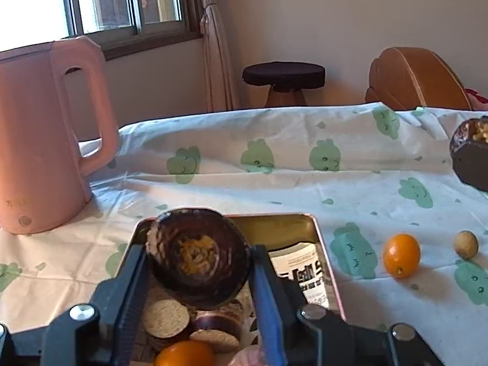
For someone behind the camera facing the same way, is the pink kettle near (34, 168) on their left-hand side?

yes

Pulled directly away from the camera, would the pink kettle near (34, 168) lead the way ahead of the dark brown round fruit near (197, 250)?

yes

Between the dark brown round fruit near (197, 250) and the pink kettle near (34, 168), which has the smaller pixel column number, counting from the image's left edge: the dark brown round fruit near (197, 250) or the pink kettle near (34, 168)?

the pink kettle

Cutting a taut straight cable from the camera to each object, which object, the dark brown round fruit near (197, 250) or the pink kettle near (34, 168), gets the shorter cable?

the dark brown round fruit

Set down on a tray, which would leave more free space on it, the pink kettle near (34, 168) or the dark brown round fruit near (197, 250)?

the dark brown round fruit

If the photo were read like a map with north at the top, which of the pink kettle near (34, 168) or the dark brown round fruit near (197, 250) would be further north?

the pink kettle

